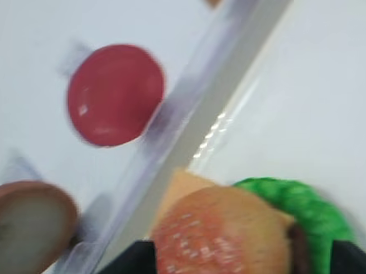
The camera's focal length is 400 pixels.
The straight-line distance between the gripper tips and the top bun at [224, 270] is 76 mm.
